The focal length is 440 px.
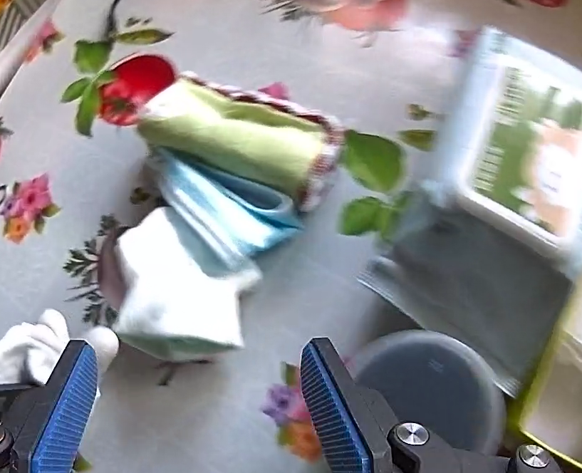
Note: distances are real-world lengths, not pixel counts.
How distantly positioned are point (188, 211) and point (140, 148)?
91 millimetres

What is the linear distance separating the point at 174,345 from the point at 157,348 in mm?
12

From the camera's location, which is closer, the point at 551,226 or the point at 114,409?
the point at 551,226

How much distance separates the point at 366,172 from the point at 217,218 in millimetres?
95

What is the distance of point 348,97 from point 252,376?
17.9cm

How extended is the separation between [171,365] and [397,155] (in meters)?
0.179

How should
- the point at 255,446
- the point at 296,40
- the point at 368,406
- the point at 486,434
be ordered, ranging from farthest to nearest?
the point at 296,40 → the point at 255,446 → the point at 486,434 → the point at 368,406

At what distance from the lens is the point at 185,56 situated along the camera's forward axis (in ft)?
1.000

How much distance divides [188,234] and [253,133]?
0.063 meters

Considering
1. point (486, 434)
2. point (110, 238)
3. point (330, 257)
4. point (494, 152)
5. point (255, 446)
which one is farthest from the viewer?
point (110, 238)

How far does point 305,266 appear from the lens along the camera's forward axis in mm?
242

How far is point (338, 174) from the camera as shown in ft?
0.844

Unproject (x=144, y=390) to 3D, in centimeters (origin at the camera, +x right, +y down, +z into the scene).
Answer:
(-8.1, 8.9, 23.0)

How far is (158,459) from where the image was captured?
0.215 meters

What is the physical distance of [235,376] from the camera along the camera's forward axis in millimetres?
227

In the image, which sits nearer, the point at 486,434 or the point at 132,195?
the point at 486,434

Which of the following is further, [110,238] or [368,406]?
[110,238]

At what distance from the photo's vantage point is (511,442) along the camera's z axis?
195mm

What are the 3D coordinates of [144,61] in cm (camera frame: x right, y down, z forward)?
(-11.0, -13.8, 31.0)

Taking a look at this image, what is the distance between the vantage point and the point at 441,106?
263mm

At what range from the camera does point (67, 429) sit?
0.260ft

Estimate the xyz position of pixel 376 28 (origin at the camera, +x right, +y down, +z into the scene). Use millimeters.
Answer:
(68, -148, 290)

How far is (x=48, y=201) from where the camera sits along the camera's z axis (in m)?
0.282
